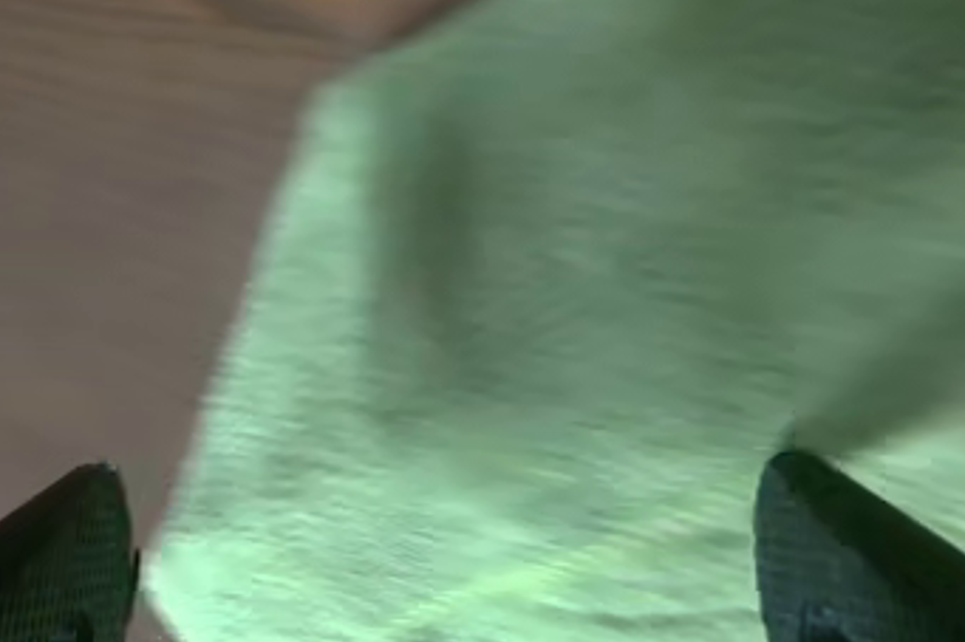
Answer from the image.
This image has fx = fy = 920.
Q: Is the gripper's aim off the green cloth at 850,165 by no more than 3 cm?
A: Nope.
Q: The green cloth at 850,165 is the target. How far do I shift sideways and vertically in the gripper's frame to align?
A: Right 4.9 cm / up 3.0 cm.
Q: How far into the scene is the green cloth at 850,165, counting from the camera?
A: 10.6 cm.
